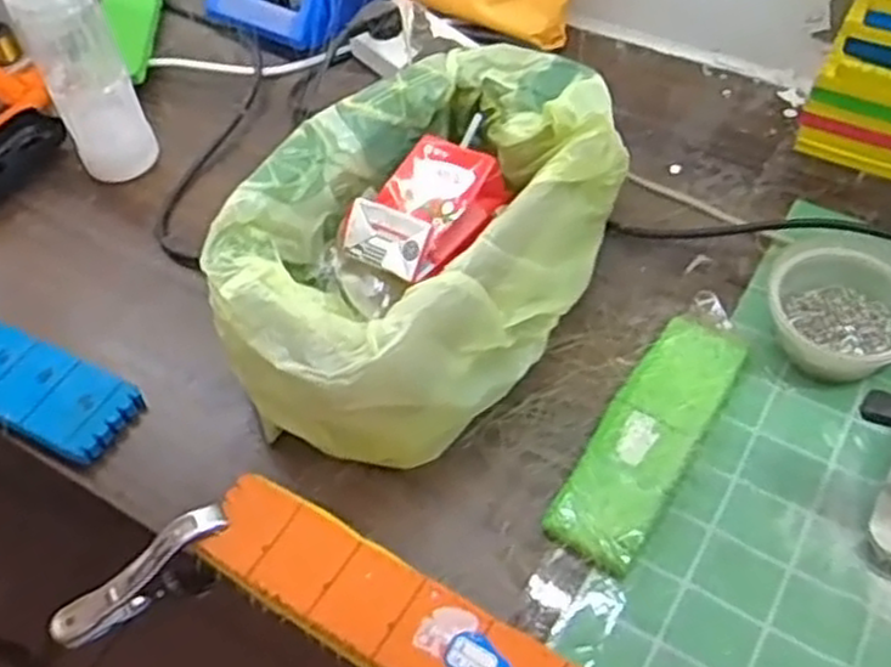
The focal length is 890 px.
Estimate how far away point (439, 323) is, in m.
0.545
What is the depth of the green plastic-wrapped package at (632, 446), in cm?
55.6
